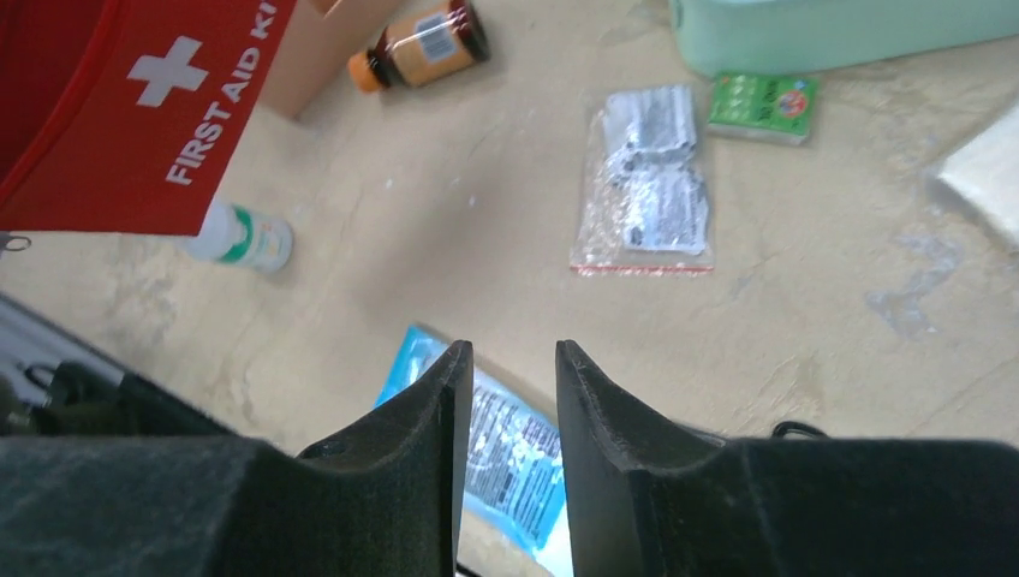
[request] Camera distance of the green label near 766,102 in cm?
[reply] 30.3
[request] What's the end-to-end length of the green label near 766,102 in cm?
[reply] 5.5
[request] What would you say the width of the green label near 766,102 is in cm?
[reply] 3.1
